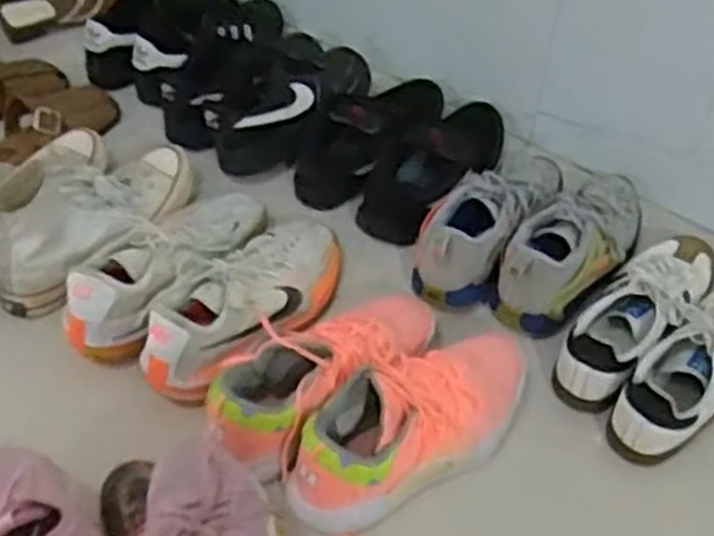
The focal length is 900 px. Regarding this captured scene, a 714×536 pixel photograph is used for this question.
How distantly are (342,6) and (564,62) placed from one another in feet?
1.458

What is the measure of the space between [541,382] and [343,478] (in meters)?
0.331

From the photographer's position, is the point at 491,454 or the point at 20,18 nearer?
the point at 491,454

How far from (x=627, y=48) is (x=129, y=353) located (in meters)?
0.796

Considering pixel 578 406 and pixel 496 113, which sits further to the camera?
pixel 496 113

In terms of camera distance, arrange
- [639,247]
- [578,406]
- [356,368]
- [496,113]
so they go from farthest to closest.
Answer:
[496,113], [639,247], [578,406], [356,368]

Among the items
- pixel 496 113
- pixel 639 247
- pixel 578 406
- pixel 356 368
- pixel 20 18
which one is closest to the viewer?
pixel 356 368

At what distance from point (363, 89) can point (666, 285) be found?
573 millimetres

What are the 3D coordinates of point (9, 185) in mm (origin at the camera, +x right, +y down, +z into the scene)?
(-411, -98, 1086)

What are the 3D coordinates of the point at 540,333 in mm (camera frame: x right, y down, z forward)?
(227, 81, 1099)

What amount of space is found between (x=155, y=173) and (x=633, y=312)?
664 millimetres

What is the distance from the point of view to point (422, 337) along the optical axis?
1065 millimetres

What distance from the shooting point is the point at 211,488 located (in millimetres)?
784

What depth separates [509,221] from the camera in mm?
1122

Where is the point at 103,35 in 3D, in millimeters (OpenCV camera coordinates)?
(-392, -360, 1410)

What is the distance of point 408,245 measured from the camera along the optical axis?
124.5 cm

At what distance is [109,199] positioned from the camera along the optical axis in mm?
1184

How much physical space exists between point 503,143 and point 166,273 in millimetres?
601

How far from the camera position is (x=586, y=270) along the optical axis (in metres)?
1.099

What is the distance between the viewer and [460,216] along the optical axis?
44.94 inches

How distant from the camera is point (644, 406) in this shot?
96.5 cm

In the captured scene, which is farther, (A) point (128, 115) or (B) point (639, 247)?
(A) point (128, 115)

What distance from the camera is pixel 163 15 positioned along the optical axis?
1478 mm
